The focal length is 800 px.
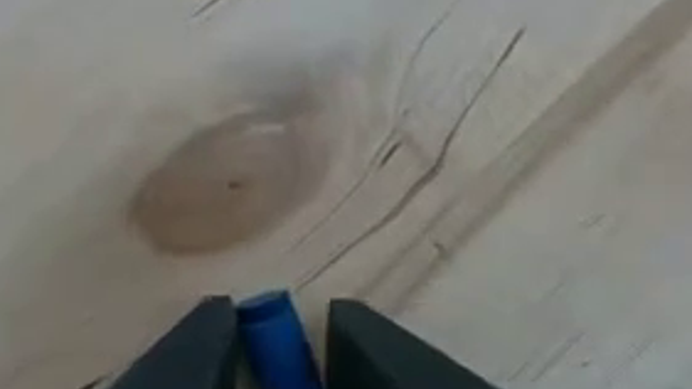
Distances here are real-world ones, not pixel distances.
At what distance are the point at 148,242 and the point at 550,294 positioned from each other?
0.184ft

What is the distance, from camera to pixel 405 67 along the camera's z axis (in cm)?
11.1

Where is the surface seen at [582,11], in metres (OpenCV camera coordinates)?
(0.032, -0.026, 0.118)

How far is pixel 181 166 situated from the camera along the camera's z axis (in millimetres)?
103

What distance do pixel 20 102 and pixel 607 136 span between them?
80mm

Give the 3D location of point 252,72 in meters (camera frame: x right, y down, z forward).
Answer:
(-0.013, -0.016, 0.105)

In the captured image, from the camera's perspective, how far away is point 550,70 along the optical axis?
0.117m

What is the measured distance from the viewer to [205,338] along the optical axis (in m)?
0.090

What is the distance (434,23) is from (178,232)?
0.045 metres

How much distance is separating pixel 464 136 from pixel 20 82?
60 millimetres

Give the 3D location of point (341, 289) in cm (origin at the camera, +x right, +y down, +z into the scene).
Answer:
(-0.1, 1.3, 10.9)

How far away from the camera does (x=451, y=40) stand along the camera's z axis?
0.113 meters

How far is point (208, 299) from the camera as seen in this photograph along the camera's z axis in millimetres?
104

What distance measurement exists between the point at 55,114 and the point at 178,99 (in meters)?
0.016

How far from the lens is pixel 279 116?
0.106 meters

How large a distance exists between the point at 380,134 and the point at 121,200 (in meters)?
0.036

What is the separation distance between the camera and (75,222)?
9.9 centimetres

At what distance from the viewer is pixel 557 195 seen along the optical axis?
0.117m
